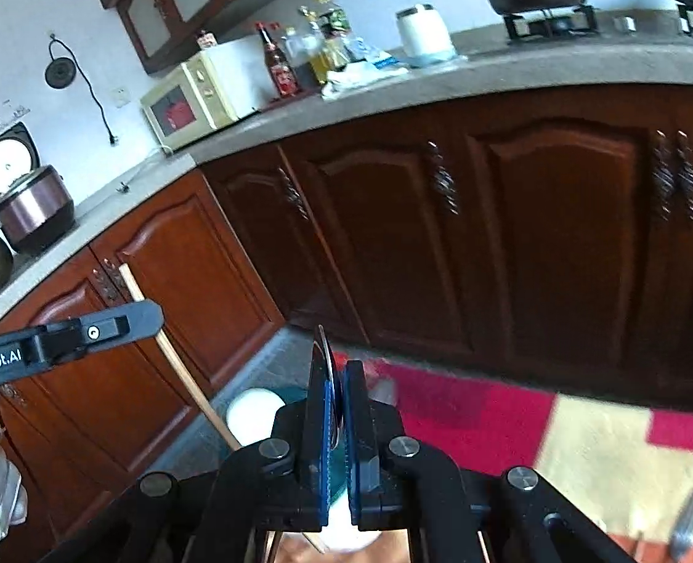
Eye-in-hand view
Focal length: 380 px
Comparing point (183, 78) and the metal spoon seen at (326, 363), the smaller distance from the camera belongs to the metal spoon seen at (326, 363).
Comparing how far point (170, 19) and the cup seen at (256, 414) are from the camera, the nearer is the cup seen at (256, 414).
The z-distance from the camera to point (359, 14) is 1035 millimeters.
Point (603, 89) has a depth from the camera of 395 millimeters.
